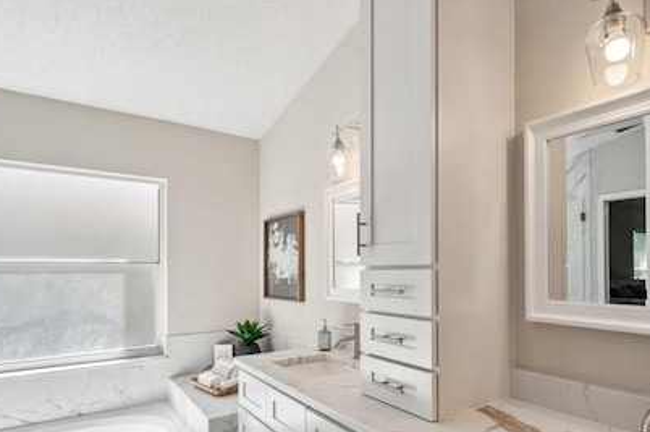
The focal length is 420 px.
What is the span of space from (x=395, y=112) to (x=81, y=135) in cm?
241

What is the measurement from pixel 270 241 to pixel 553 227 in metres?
2.33

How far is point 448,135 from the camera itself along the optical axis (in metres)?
1.28

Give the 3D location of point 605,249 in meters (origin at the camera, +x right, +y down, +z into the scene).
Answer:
(0.84, 0.10, 1.12)

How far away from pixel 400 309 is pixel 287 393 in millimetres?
647

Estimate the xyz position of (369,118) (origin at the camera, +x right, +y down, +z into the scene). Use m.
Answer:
(0.18, -0.34, 1.55)

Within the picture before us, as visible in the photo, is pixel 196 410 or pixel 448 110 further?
pixel 196 410

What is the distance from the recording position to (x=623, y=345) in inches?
42.0

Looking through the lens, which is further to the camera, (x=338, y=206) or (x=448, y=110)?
(x=338, y=206)

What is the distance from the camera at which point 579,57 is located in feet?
4.19

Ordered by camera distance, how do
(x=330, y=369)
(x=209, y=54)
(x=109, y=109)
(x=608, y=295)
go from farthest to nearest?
(x=109, y=109) > (x=209, y=54) > (x=330, y=369) > (x=608, y=295)

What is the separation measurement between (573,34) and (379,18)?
65 centimetres

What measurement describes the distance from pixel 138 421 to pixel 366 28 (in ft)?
8.76

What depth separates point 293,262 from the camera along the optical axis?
2.92m

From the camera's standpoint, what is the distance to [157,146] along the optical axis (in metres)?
3.27

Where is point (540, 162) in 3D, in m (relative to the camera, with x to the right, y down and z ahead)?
(0.72, -0.17, 1.31)

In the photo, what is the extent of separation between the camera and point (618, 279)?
1.08 m

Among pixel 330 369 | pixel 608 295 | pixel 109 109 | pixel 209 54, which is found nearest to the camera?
pixel 608 295

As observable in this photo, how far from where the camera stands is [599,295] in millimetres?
1119

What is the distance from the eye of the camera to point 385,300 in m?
1.41

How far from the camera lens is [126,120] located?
3.19 m

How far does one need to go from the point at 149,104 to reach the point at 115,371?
1.78 m

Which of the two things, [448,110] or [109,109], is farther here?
[109,109]
